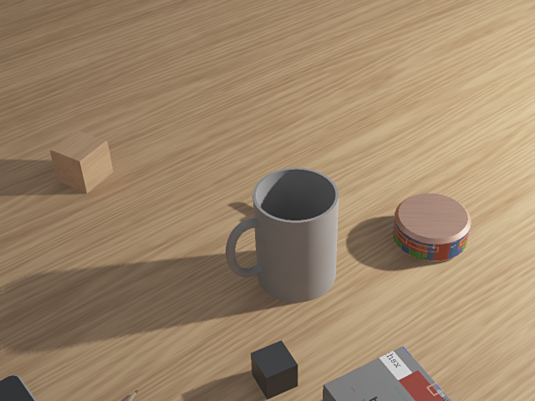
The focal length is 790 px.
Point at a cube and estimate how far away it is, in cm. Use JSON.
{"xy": [82, 161], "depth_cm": 96.1}
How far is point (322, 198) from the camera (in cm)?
84.1
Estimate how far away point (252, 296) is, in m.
0.849
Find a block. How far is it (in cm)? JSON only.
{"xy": [274, 369], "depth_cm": 73.4}
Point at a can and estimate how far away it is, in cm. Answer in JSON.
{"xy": [431, 227], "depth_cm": 87.2}
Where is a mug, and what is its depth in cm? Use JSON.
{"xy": [292, 245], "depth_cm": 78.7}
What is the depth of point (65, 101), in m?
1.154
